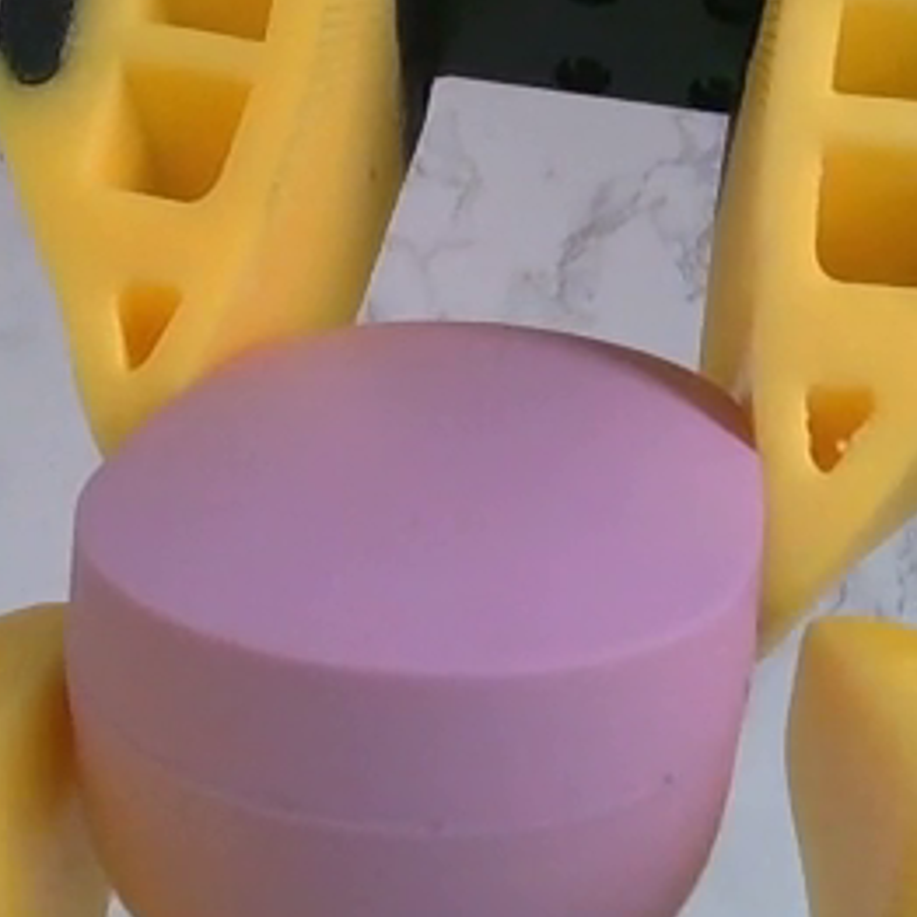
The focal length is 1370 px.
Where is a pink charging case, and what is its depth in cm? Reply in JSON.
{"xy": [411, 635], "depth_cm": 6.2}
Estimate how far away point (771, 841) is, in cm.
42.1
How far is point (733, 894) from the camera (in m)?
0.409
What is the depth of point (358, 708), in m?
0.060
